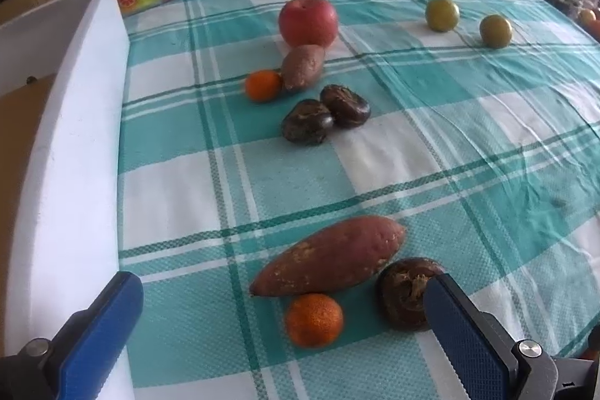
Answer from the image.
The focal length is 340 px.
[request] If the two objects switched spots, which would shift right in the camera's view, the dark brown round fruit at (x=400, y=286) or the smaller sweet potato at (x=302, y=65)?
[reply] the smaller sweet potato
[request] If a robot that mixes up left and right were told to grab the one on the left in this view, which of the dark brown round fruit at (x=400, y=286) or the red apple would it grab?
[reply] the dark brown round fruit
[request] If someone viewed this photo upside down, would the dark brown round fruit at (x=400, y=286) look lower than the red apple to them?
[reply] no
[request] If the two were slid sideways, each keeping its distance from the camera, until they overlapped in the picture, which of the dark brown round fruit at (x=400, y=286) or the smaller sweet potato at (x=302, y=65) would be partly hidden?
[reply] the smaller sweet potato
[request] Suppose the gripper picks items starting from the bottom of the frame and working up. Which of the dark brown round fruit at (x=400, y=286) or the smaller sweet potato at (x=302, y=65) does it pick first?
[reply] the dark brown round fruit
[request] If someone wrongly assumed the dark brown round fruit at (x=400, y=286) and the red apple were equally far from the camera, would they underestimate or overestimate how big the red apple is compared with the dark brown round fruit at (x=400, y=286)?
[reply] underestimate
